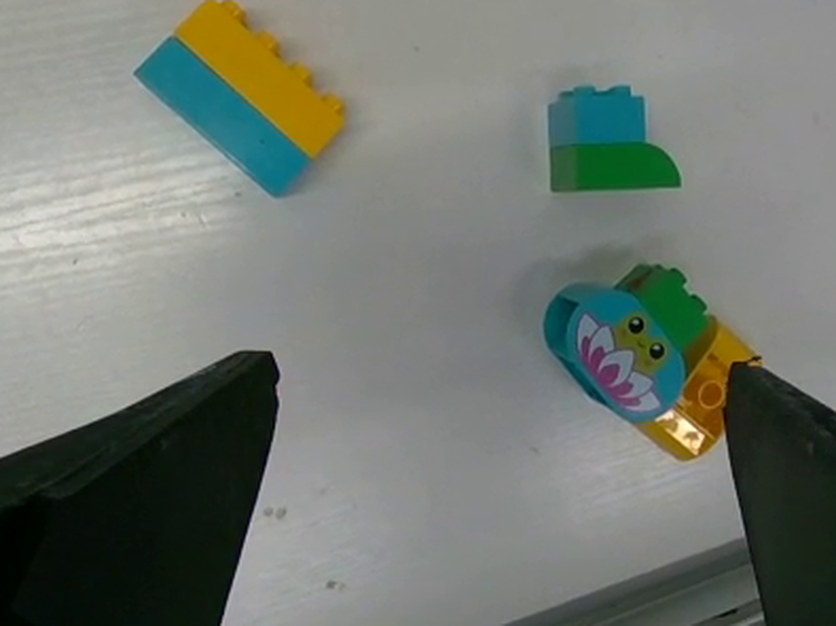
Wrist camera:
Question: Is the yellow brick at pixel [271, 85] still farther away than 0.4 m along the line the tool tip is pointing?
A) No B) Yes
Answer: A

Question: Sideways distance, fingertips to the yellow brick at pixel [271, 85]?
A) right by 0.09 m B) left by 0.09 m
Answer: B

